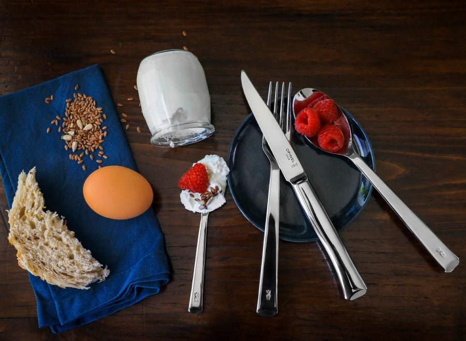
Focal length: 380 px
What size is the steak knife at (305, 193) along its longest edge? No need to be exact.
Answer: 22 centimetres.
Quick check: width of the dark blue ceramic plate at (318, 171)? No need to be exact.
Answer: 13 centimetres.
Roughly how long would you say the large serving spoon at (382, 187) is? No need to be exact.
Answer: 20 centimetres.
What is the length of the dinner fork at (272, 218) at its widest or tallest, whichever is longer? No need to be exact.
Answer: 20 centimetres.
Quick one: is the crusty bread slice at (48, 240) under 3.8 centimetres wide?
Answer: No.
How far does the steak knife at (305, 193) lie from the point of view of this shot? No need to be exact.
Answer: 33 centimetres.
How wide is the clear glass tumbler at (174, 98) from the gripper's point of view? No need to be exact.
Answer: 6 centimetres.
